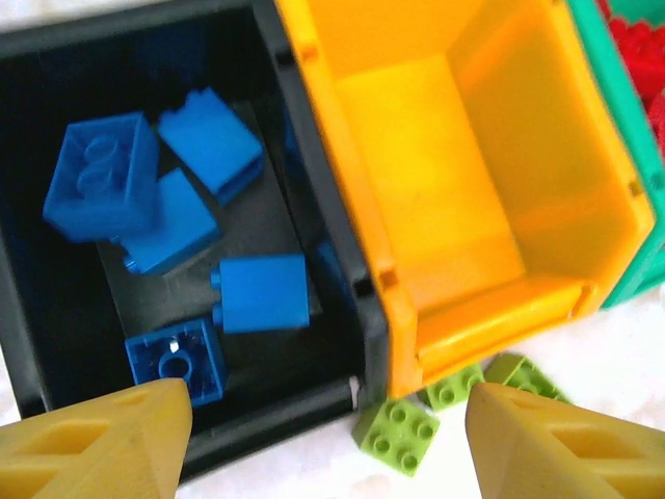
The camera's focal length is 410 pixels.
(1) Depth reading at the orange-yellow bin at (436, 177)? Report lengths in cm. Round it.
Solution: Its depth is about 24 cm.
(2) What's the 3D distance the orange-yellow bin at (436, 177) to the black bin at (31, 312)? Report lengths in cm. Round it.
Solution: It's about 20 cm.
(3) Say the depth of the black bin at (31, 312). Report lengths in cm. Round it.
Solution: About 13 cm from the camera.
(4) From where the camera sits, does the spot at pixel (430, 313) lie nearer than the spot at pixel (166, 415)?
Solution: Nope.
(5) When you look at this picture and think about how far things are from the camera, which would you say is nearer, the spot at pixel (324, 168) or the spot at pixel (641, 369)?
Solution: The nearer one is the spot at pixel (324, 168).
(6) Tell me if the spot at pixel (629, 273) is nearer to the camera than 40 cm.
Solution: Yep.
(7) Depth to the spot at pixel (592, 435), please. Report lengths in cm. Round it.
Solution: Roughly 7 cm.
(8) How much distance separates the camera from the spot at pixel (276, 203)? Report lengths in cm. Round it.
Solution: The spot at pixel (276, 203) sits about 22 cm away.
